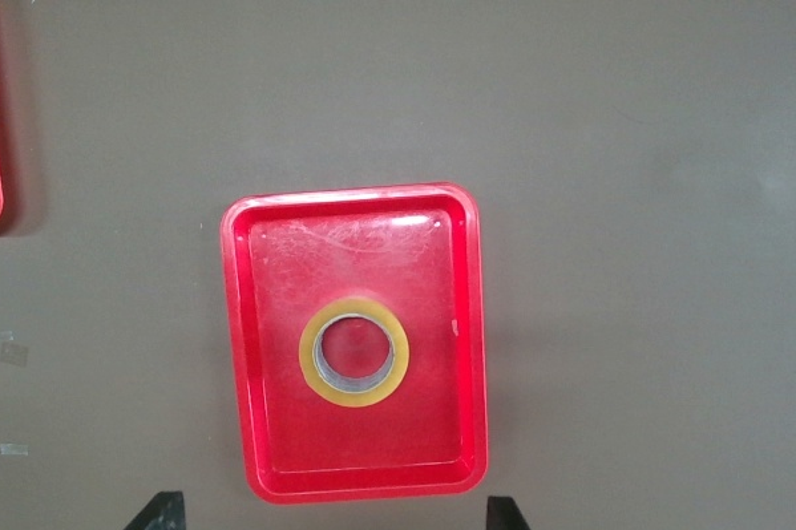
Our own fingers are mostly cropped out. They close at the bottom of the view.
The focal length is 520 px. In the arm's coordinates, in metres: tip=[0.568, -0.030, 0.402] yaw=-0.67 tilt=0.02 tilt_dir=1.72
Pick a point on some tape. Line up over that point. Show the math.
Tape: at (354, 351)
Going straight down, the gripper lands at: (365, 335)
Error right in the image ≈ -0.014 m
Error up in the image ≈ -0.018 m
Image right, in the arm's axes = (cos(yaw), sin(yaw)) = (cos(-0.67), sin(-0.67)) = (0.784, -0.621)
Image up, in the arm's axes = (-sin(yaw), cos(yaw)) = (0.621, 0.784)
Move = error right · image right + error up · image up = -0.014 · (0.784, -0.621) + (-0.018) · (0.621, 0.784) = (-0.022, -0.005) m
Target = tip + move = (0.568, -0.030) + (-0.022, -0.005) = (0.546, -0.035) m
Length of the move = √((-0.022)² + (-0.005)²) = 0.023 m
Lined up before moving (within 0.02 m)? 0.023 ≥ 0.02, so no
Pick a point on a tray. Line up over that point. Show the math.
Tray: at (253, 440)
Going straight down, the gripper lands at: (365, 335)
Error right in the image ≈ -0.125 m
Error up in the image ≈ -0.112 m
Image right, in the arm's axes = (cos(yaw), sin(yaw)) = (cos(-0.67), sin(-0.67)) = (0.784, -0.621)
Image up, in the arm's axes = (-sin(yaw), cos(yaw)) = (0.621, 0.784)
Move = error right · image right + error up · image up = -0.125 · (0.784, -0.621) + (-0.112) · (0.621, 0.784) = (-0.168, -0.010) m
Target = tip + move = (0.568, -0.030) + (-0.168, -0.010) = (0.400, -0.040) m
Length of the move = √((-0.168)² + (-0.010)²) = 0.168 m
Lined up before moving (within 0.02 m)? 0.168 ≥ 0.02, so no
